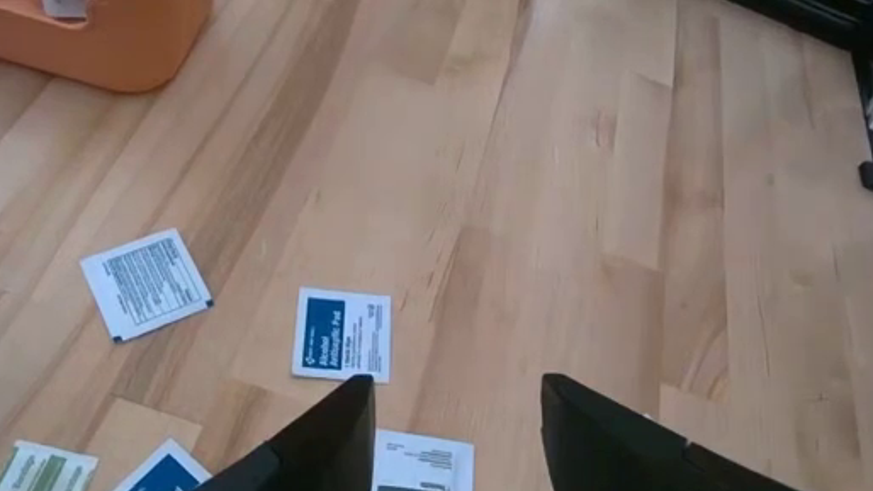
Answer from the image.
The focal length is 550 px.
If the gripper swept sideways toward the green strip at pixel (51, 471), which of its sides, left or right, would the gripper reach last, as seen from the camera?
Left.
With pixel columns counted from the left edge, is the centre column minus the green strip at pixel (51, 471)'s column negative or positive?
Positive.
